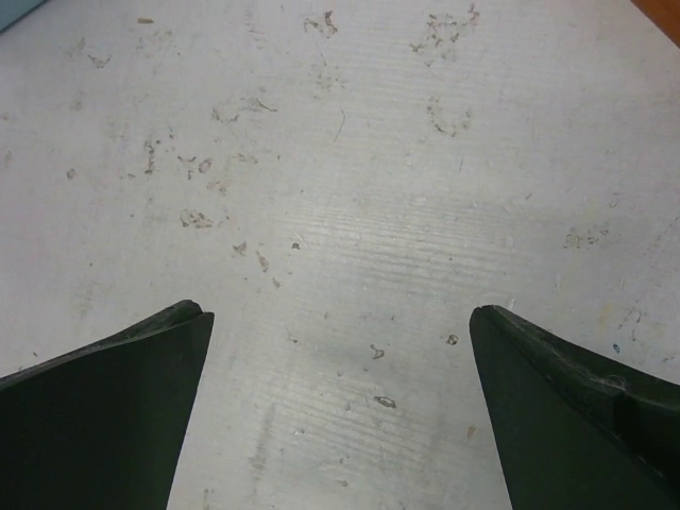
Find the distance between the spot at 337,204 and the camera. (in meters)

0.246

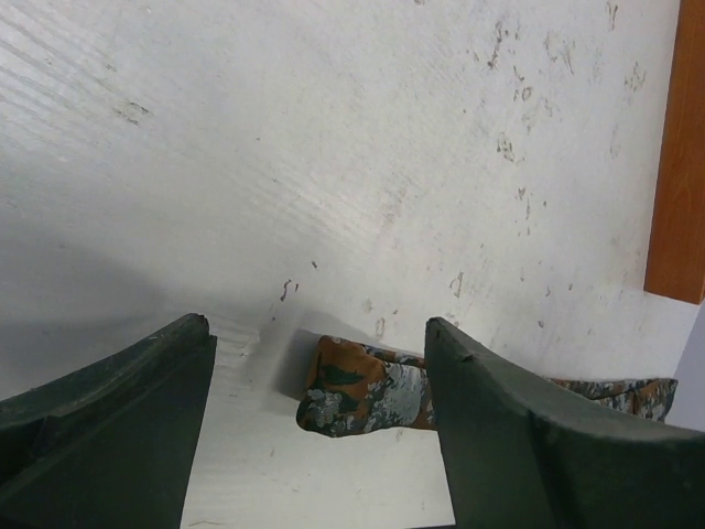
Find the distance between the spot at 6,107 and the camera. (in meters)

0.112

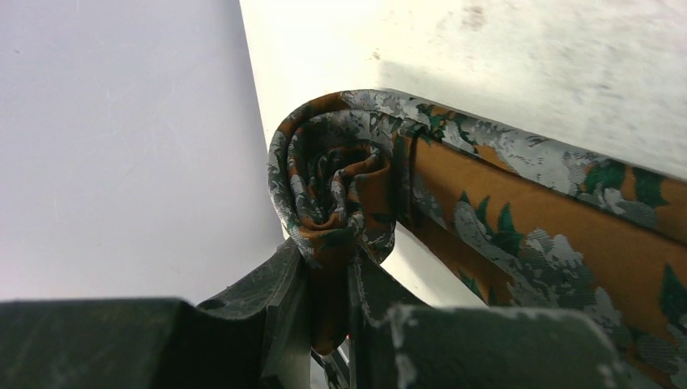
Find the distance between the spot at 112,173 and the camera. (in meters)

0.438

